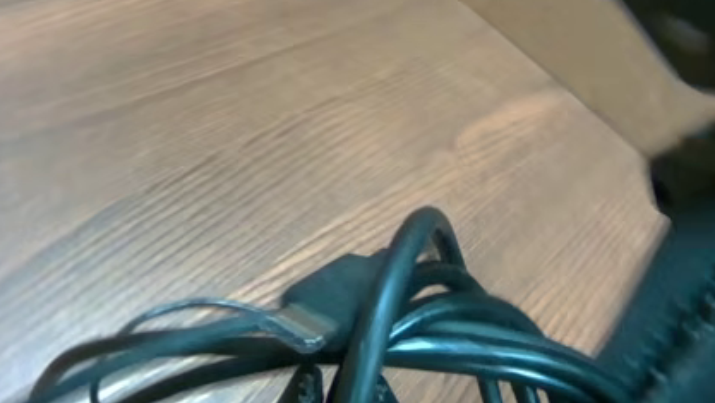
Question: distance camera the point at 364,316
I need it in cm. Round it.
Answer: 9 cm

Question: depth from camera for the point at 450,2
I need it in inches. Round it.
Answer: 33 in

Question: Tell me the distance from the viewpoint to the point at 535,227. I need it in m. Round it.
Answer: 0.61 m

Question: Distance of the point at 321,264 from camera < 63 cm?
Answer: Yes

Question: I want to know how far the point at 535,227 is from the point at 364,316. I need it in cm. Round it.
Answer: 56 cm

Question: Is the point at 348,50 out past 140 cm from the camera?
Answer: No

